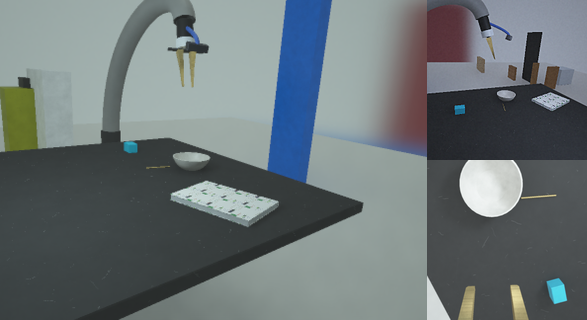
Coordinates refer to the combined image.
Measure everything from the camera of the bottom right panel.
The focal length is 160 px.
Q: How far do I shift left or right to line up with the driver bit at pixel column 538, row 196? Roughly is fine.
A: right 11 centimeters
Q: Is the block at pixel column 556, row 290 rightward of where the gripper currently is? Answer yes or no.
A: yes
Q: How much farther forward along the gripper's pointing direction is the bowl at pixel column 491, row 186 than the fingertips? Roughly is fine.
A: 28 centimeters
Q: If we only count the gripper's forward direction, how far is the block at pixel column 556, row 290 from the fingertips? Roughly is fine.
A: 17 centimeters
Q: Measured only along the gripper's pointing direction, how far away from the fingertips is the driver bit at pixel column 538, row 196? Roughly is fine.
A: 27 centimeters
